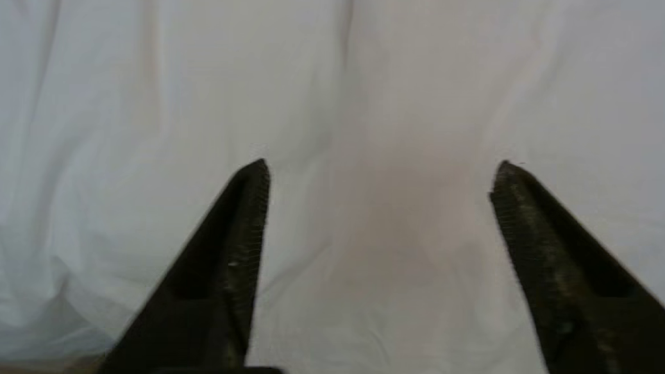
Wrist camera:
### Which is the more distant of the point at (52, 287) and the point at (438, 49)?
point at (52, 287)

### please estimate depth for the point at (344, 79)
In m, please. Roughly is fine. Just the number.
0.26

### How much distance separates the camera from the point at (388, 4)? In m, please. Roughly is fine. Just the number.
0.25

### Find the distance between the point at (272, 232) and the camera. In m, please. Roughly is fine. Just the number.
0.27

